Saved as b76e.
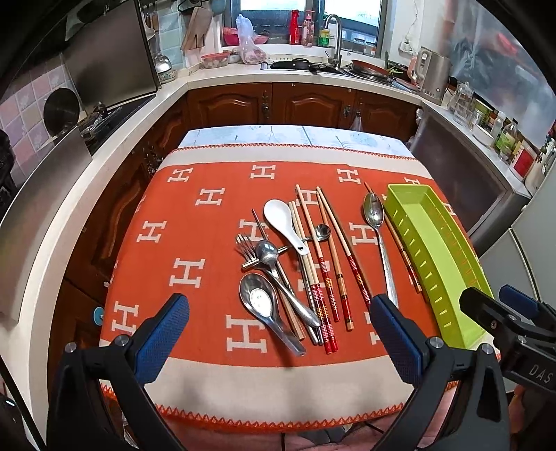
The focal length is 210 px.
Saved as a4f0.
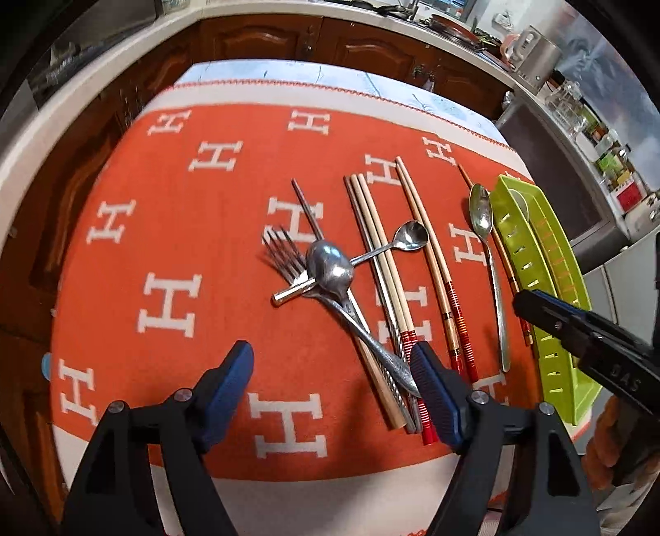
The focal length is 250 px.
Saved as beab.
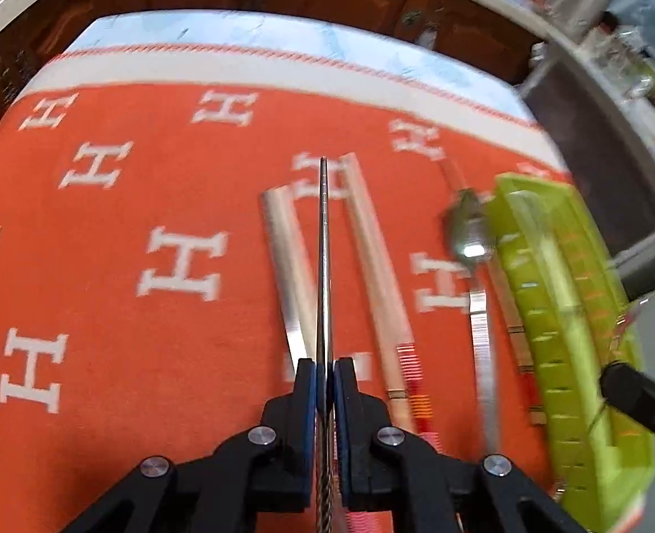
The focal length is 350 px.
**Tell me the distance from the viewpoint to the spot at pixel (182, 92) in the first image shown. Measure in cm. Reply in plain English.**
I'd estimate 61.2 centimetres.

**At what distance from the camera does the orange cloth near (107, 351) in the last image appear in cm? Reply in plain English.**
15.3 centimetres.

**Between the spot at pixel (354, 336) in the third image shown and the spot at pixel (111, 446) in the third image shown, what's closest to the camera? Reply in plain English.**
That's the spot at pixel (111, 446) in the third image shown.

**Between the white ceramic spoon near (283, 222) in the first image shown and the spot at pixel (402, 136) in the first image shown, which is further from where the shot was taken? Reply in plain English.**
The spot at pixel (402, 136) in the first image shown is more distant.

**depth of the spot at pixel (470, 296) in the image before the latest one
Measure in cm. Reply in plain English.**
That's 20.7 centimetres.

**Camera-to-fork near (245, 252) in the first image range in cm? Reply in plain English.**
29.5 centimetres from the camera.

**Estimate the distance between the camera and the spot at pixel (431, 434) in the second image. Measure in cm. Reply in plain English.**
Close to 15.2 centimetres.

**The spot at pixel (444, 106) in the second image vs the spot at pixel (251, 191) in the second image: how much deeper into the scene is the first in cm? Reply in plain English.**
Around 17.8 centimetres deeper.

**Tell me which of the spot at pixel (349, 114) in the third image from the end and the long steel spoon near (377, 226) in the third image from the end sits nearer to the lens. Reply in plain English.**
It's the long steel spoon near (377, 226) in the third image from the end.

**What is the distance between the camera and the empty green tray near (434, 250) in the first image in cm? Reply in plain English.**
30.4 centimetres from the camera.

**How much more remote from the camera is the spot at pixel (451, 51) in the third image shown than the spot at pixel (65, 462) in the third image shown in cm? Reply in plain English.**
Looks like 62.0 centimetres.

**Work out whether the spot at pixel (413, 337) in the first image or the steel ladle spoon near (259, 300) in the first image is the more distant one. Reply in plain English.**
It would be the steel ladle spoon near (259, 300) in the first image.

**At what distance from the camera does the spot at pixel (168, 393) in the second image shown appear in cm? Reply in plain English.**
Around 13.0 centimetres.

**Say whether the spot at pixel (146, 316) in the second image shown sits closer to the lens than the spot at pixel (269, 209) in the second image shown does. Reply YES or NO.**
YES.

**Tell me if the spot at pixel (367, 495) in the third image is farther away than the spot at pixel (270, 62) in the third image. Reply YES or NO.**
NO.

